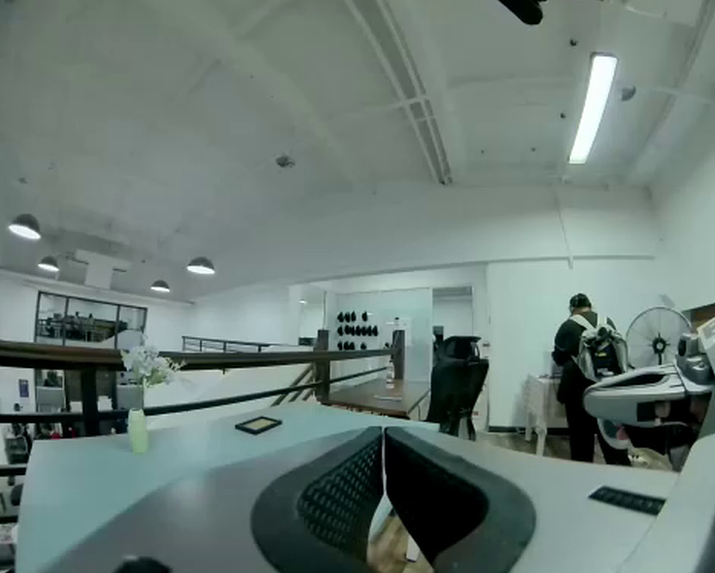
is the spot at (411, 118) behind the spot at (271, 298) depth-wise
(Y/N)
N.
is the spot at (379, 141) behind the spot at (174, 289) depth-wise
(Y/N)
N.
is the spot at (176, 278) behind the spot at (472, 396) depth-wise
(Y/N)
Y.
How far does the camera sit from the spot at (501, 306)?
8.3 feet.
